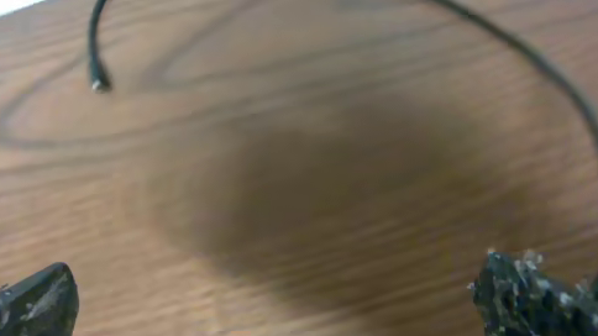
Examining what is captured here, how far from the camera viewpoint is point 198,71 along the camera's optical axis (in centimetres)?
24.7

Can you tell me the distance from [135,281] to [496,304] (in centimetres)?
17.1

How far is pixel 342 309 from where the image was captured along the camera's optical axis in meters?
0.190

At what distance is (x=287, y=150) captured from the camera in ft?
0.729

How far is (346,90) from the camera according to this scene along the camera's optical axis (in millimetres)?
233

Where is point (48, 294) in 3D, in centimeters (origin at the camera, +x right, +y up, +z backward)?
(-5.2, -2.7, -8.0)

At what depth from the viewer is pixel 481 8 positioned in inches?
9.71

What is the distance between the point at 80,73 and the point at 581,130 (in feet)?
0.968

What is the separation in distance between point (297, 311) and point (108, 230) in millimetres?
111

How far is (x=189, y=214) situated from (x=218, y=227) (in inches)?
0.71

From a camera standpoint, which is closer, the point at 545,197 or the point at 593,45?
the point at 545,197

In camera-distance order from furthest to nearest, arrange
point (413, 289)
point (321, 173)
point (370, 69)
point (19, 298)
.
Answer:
1. point (370, 69)
2. point (321, 173)
3. point (413, 289)
4. point (19, 298)

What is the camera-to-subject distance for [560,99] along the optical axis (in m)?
0.221

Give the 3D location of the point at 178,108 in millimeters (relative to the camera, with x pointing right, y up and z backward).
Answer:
(-74, 36, -238)

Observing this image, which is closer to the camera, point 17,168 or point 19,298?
point 19,298

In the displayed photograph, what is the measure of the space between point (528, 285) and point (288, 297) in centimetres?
12.8

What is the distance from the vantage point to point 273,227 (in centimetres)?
20.7

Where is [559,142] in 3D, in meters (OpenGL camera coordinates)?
(0.131, 0.013, -0.212)

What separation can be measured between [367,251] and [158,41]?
0.616 ft

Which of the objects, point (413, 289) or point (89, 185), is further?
point (89, 185)

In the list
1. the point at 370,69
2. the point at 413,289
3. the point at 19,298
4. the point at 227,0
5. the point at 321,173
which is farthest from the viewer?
the point at 227,0

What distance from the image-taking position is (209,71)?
24.6 cm

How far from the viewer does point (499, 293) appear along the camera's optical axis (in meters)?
0.090
